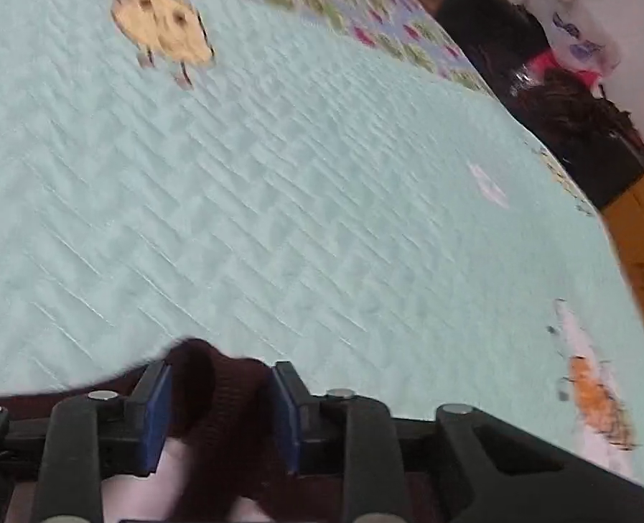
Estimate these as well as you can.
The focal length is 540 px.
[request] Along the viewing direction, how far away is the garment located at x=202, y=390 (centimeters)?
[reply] 15.5 centimeters.
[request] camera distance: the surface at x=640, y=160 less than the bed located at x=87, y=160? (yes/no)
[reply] no
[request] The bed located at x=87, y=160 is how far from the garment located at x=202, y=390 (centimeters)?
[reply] approx 11.9 centimeters
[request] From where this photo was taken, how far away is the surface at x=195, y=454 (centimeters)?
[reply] Estimated at 14.9 centimeters.
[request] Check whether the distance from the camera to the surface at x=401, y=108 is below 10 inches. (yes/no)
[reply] no
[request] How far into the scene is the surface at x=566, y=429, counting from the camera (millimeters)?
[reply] Close to 342 millimeters.
